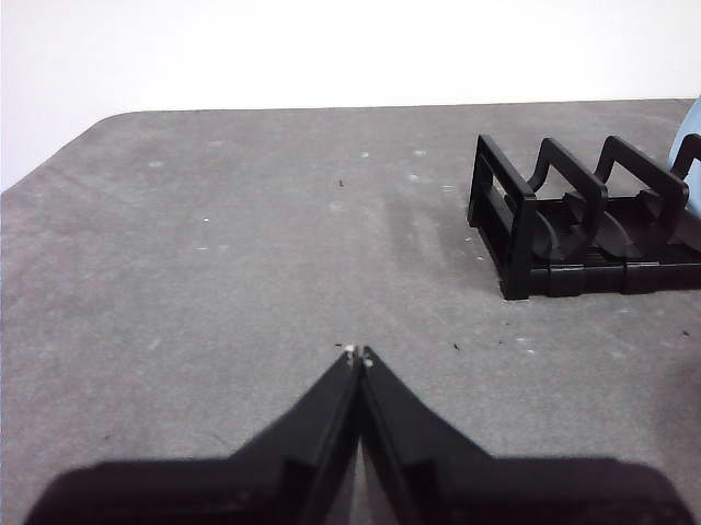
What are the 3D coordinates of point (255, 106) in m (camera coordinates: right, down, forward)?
(-0.153, -0.233, 0.740)

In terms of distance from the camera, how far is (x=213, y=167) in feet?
1.79

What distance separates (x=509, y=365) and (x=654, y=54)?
66.0 cm

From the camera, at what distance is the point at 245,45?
697mm

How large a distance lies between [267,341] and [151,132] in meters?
0.46

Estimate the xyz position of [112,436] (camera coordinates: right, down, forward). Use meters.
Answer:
(-0.124, 0.088, 0.252)

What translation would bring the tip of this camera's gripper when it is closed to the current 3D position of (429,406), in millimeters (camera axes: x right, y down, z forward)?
(38, 50, 133)

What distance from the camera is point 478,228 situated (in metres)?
0.43

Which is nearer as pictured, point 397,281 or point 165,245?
point 397,281

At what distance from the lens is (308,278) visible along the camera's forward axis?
1.205 feet

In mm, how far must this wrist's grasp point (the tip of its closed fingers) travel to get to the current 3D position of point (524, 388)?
175

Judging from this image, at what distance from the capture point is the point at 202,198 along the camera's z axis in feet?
1.58

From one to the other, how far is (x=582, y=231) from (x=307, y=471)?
0.32 m

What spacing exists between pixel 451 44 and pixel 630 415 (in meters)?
0.59

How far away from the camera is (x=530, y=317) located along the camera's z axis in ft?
1.07

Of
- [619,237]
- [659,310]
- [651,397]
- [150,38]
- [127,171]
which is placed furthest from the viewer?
[150,38]

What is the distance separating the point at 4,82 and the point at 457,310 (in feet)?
2.41

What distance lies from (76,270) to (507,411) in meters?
0.32

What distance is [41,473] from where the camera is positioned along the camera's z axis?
23.5 cm

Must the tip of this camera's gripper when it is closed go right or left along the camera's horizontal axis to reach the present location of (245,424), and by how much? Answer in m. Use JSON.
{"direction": "left", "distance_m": 0.058}

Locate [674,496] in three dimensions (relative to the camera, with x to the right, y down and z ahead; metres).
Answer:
(0.033, 0.025, 0.052)

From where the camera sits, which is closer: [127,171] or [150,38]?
[127,171]

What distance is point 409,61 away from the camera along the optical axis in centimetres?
71.6

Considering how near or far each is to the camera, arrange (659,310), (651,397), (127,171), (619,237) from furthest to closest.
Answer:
1. (127,171)
2. (619,237)
3. (659,310)
4. (651,397)

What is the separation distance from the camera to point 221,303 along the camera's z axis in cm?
34.3

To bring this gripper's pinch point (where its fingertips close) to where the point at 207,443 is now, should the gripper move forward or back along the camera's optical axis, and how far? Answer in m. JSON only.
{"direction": "forward", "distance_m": 0.115}

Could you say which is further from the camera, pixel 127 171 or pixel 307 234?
pixel 127 171
